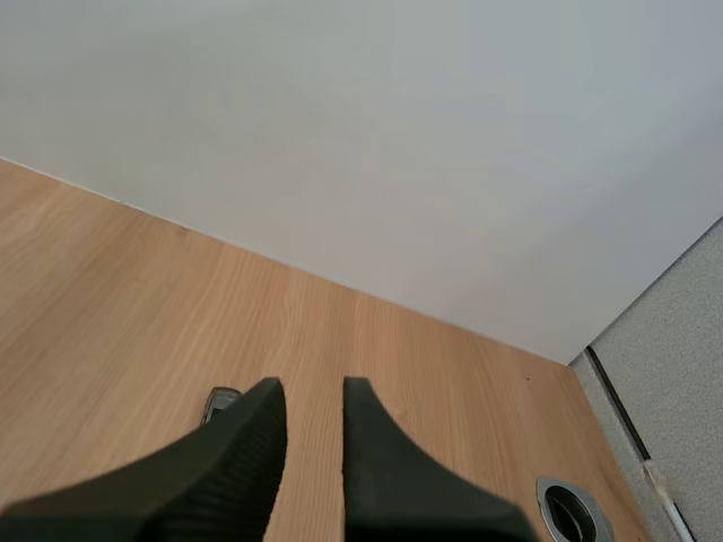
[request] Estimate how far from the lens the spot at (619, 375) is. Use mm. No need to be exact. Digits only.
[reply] 551
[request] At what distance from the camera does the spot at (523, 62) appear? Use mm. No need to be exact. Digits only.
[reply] 385
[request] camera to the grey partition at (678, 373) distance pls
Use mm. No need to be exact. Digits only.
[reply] 481
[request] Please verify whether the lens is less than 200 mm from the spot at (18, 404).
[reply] no
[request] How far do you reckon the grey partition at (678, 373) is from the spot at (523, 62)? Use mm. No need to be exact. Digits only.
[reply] 375
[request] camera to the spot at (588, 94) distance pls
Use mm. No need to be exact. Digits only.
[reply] 400
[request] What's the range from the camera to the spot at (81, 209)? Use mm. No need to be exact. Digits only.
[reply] 452
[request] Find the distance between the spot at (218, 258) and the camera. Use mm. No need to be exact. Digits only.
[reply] 485
